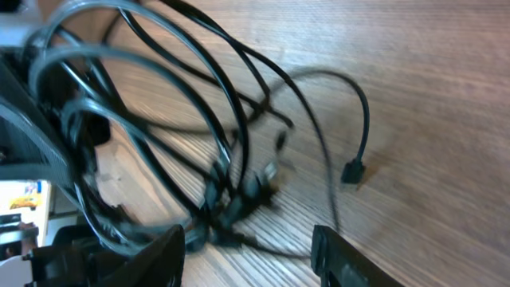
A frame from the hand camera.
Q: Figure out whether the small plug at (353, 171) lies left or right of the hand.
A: right
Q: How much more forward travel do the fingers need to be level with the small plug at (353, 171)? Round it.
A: about 11 cm
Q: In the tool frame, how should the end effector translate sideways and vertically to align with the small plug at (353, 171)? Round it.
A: right: 8 cm, down: 4 cm
